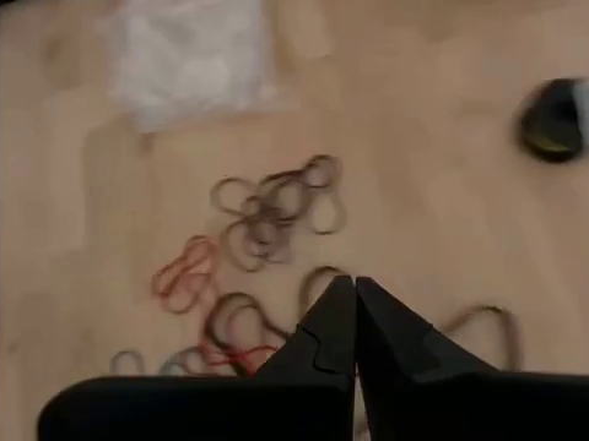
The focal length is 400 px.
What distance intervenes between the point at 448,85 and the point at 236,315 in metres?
0.306

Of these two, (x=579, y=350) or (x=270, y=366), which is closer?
(x=270, y=366)

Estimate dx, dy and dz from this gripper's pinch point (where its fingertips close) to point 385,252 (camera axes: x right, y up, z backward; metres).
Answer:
(0.069, -0.011, -0.251)

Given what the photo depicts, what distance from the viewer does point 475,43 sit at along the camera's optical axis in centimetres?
39.7

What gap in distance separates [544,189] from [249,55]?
1.076 ft

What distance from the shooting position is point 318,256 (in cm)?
37.1

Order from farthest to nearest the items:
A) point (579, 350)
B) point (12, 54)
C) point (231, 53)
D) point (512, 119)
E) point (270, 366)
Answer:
point (12, 54) → point (231, 53) → point (512, 119) → point (579, 350) → point (270, 366)

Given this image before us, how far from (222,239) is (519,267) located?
10.71 inches

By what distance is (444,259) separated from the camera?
0.349 meters

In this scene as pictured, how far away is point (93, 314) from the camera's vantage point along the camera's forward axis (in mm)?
397

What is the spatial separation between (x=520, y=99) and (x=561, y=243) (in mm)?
143

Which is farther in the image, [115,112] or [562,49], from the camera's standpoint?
[115,112]

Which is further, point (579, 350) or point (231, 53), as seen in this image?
point (231, 53)

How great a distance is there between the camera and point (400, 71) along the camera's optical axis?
404mm

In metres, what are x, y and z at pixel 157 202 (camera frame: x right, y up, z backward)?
(-0.141, 0.018, -0.416)

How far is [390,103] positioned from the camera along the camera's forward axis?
1.302 ft

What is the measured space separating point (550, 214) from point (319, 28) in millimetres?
301

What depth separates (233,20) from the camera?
458 millimetres

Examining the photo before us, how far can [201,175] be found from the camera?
41.4cm

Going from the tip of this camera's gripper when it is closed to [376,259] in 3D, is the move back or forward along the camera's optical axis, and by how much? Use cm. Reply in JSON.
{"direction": "forward", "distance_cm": 25.1}

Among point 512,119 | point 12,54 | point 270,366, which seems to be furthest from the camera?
point 12,54

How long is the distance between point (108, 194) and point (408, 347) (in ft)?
1.402

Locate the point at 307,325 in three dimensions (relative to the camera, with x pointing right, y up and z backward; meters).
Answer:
(0.002, -0.019, -0.073)

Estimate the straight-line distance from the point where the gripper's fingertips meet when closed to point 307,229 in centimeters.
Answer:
27.1

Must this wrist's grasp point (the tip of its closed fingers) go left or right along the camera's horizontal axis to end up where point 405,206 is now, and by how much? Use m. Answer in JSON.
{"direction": "right", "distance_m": 0.089}

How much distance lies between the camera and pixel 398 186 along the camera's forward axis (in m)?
0.374

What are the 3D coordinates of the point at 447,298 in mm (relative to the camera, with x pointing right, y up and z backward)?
(133, -68, -340)
